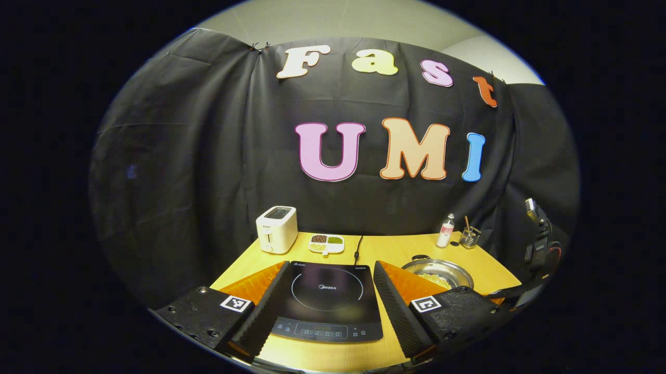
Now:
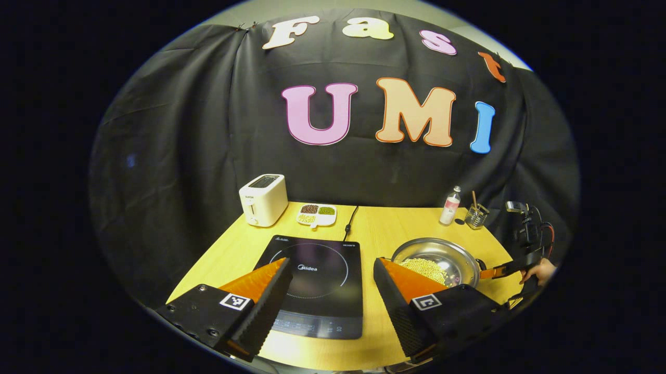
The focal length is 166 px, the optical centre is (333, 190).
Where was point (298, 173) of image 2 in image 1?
[309, 206]
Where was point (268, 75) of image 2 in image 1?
[281, 107]
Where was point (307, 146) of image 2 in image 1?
[317, 181]
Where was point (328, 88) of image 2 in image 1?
[338, 127]
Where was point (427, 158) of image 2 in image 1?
[424, 190]
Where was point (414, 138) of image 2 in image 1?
[413, 174]
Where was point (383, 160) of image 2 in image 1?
[386, 194]
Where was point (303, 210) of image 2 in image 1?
[313, 239]
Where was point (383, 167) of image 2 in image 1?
[385, 200]
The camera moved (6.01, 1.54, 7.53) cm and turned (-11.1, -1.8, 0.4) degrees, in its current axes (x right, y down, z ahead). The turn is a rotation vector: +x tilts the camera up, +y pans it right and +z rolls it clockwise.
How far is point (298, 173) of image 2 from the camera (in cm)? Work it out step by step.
Same point in image 1: (309, 206)
Lens distortion: small
With the camera's turn undone = (309, 206) rotated by (11.1, 1.8, -0.4) degrees = (314, 174)
Shift in x = 314 - 298 = 16 px
Pixels from centre = 314 - 333 = -19 px
Depth = (focal length × move right - pixels from centre × move ahead) / shift = (166 × 6.01 - (-19) × 7.53) / 16 = (997.66 - (-143.07)) / 16 = 1140.73 / 16 = 71.3 cm
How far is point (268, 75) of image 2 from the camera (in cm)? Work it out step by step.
Same point in image 1: (281, 107)
Lens distortion: too large to triangulate
Depth ≈ 51.7 cm
